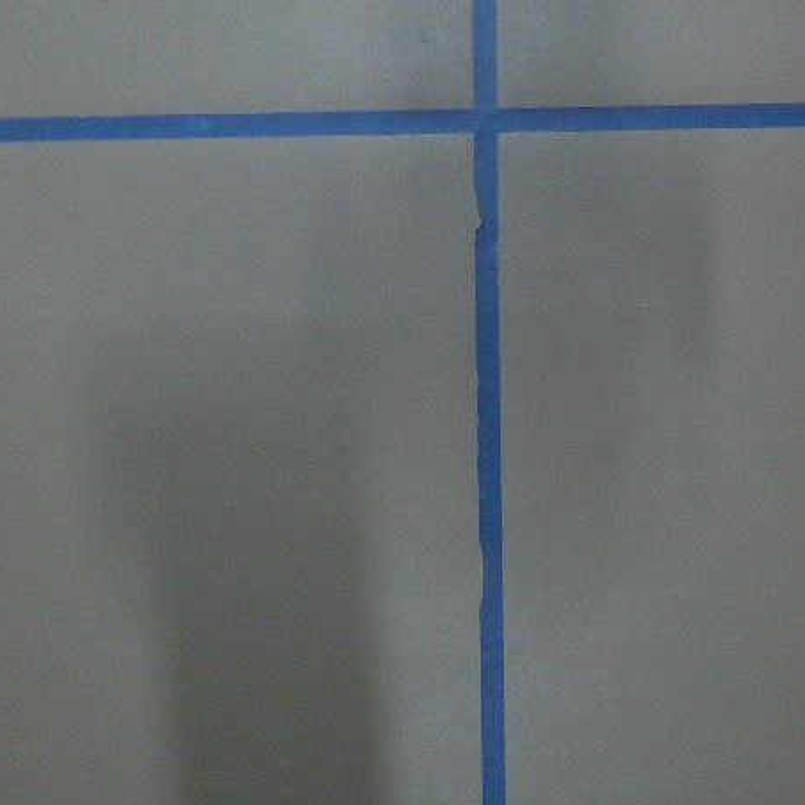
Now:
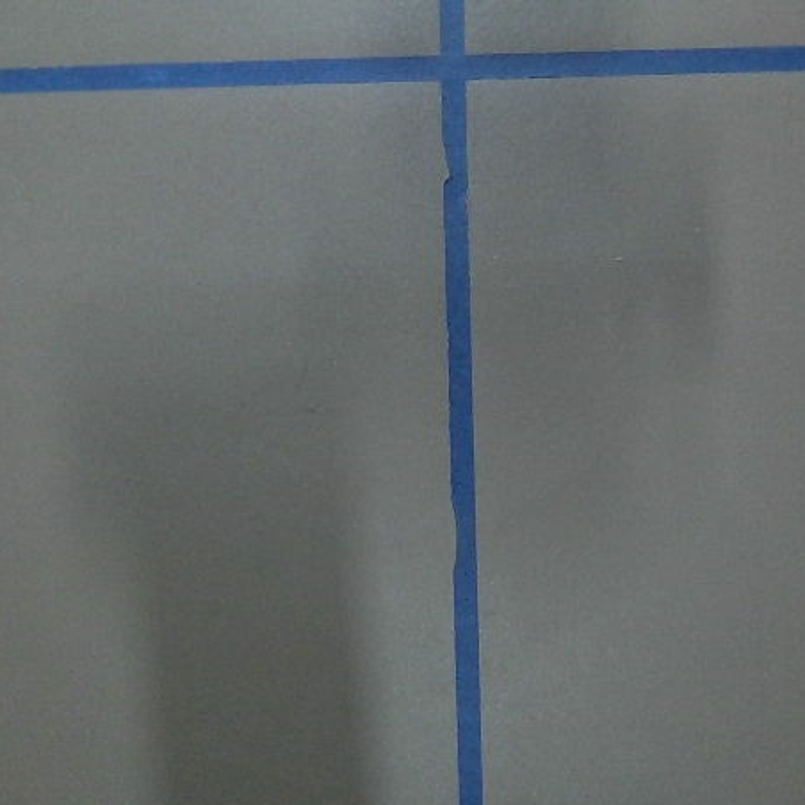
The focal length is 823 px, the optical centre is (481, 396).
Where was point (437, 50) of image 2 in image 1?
[470, 104]
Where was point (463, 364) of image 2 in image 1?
[492, 405]
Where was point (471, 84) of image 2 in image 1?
[502, 136]
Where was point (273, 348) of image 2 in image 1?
[307, 387]
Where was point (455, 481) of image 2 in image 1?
[482, 519]
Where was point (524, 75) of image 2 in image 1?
[553, 128]
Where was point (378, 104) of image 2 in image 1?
[412, 154]
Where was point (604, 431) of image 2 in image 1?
[628, 472]
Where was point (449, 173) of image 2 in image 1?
[481, 222]
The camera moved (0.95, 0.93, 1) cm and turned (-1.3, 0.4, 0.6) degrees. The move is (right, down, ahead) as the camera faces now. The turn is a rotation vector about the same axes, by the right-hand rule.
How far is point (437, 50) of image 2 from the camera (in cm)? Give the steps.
Match in image 1: (470, 104)
Lens distortion: small
Corrected for the turn = (470, 104) rotated by (1.3, -0.4, -0.6) degrees = (461, 83)
Disparity in y = 83 - 50 = 33 px
Pixels from centre = 83 - 396 = -313 px
Depth = (focal length * move down - pixels from centre * move ahead) / disparity = (823 * 0.93 - (-313) * 1) / 33 = (765.39 - (-313)) / 33 = 1078.39 / 33 = 32.7 cm
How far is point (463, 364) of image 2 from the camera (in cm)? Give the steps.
Match in image 1: (492, 405)
Lens distortion: small
Corrected for the turn = (492, 405) rotated by (1.3, -0.4, -0.6) degrees = (486, 386)
Disparity in x = 486 - 463 = 23 px
Pixels from centre = 486 - 481 = 5 px
Depth = (focal length * move right - pixels from centre * move ahead) / disparity = (823 * 0.95 - 5 * 1) / 23 = (781.85 - 5) / 23 = 776.85 / 23 = 33.8 cm
